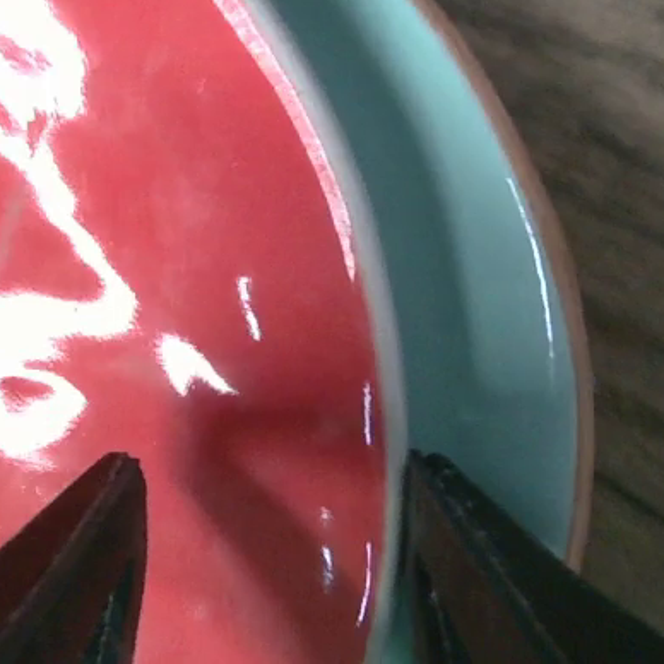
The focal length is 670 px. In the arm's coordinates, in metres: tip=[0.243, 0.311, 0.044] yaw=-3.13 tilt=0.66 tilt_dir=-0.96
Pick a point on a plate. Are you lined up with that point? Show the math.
Plate: pixel (62, 185)
Going straight down, the gripper lands at: (280, 489)
Error right in the picture: about -0.038 m
Error up in the picture: about 0.047 m
Picture right, in the arm's axes = (cos(yaw), sin(yaw)) = (cos(-3.13), sin(-3.13)) = (-1.000, -0.012)
Picture up, in the arm's axes = (-sin(yaw), cos(yaw)) = (0.012, -1.000)
Move = error right * picture right + error up * picture up = -0.038 * (-1.000, -0.012) + 0.047 * (0.012, -1.000) = (0.039, -0.047) m
Goal = tip + move = (0.243, 0.311) + (0.039, -0.047) = (0.282, 0.264) m
Distance to move = sqrt(0.039^2 + (-0.047)^2) = 0.061 m
Lined up (within 0.02 m)? 0.061 >= 0.02, so no
